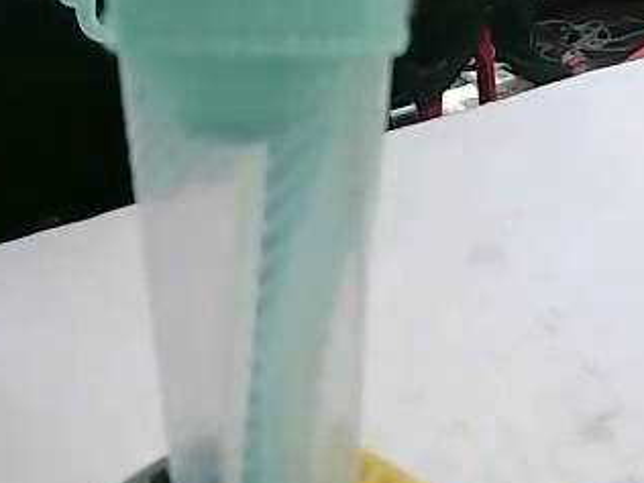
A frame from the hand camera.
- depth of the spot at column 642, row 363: 0.38 m
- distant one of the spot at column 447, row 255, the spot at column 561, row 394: the spot at column 447, row 255
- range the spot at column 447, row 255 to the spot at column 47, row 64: 0.36 m
